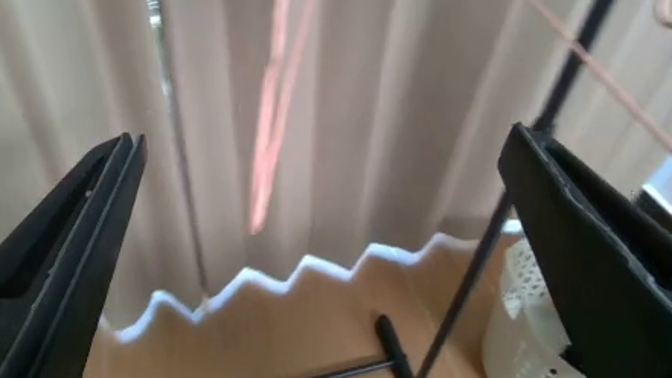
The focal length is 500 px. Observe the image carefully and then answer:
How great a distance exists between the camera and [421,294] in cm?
145.2

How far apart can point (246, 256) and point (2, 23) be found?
819 mm

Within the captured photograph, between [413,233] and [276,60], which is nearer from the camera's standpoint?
[276,60]

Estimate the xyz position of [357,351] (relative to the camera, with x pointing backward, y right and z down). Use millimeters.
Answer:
(-1309, 51, 416)

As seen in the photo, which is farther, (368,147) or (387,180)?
(387,180)

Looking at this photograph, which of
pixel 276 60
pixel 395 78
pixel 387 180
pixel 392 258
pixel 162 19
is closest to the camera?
pixel 162 19

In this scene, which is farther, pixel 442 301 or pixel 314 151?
pixel 442 301

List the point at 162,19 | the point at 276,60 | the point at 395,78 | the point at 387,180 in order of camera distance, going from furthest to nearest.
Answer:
the point at 387,180, the point at 395,78, the point at 276,60, the point at 162,19

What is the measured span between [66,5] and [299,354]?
96.5 centimetres

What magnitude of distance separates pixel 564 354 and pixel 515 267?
0.246m

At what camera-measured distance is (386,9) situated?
86.9 cm

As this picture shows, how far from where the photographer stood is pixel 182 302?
49.94 inches

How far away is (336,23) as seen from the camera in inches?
35.45

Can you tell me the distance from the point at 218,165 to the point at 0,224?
1.458 ft

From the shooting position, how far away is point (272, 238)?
1.244 m

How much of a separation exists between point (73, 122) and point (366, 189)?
0.665 metres

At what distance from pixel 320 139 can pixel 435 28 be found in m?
0.332

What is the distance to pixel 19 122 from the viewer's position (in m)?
0.794

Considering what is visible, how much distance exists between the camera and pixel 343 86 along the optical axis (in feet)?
3.282

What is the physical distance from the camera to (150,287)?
125.7 centimetres

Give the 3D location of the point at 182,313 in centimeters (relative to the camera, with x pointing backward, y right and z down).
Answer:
(-132.3, -41.7, 33.5)

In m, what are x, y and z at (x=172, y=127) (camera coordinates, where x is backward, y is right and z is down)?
(-0.855, -0.289, -0.110)

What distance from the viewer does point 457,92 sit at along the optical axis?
1090 millimetres
